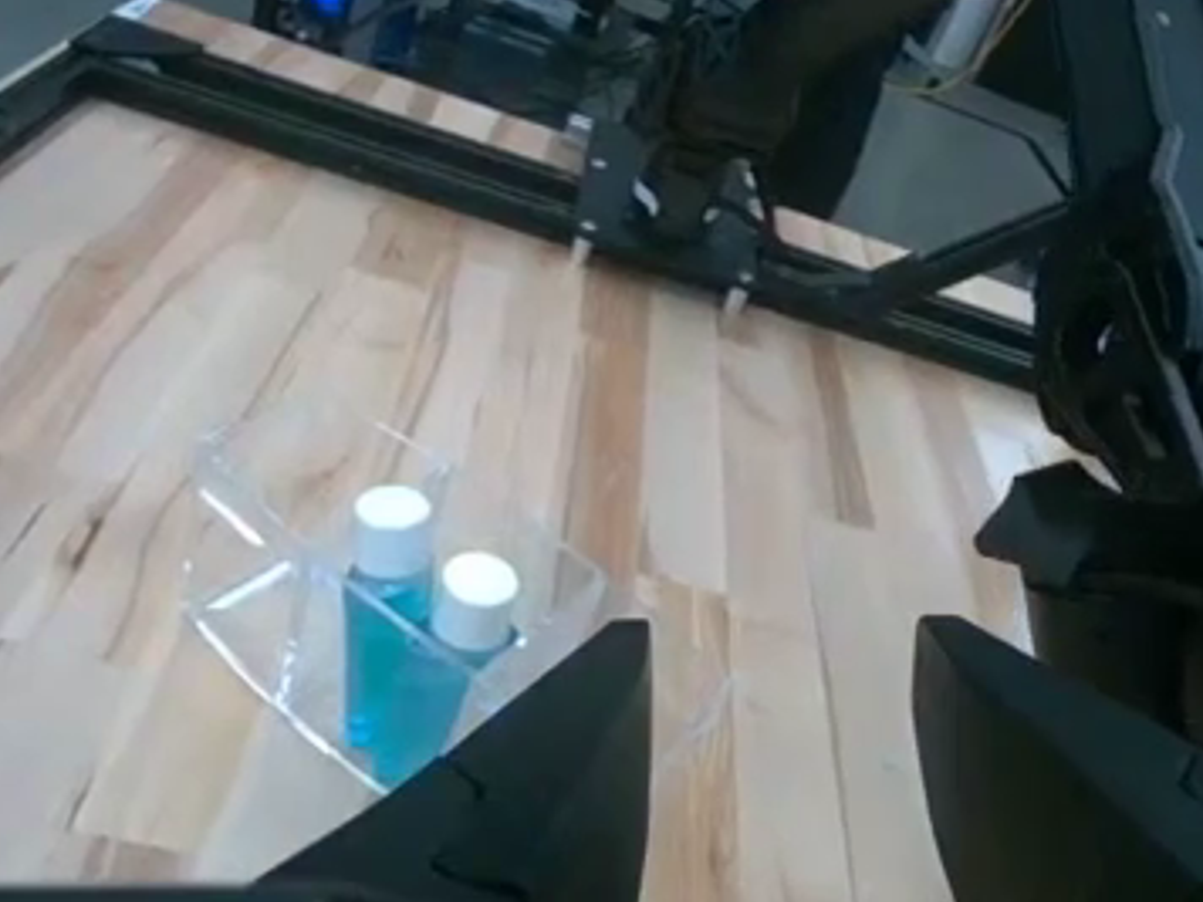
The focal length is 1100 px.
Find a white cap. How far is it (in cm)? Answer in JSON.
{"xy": [474, 596], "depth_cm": 31.8}
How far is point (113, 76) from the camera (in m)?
0.66
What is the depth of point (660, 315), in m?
0.69
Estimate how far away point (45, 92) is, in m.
0.62
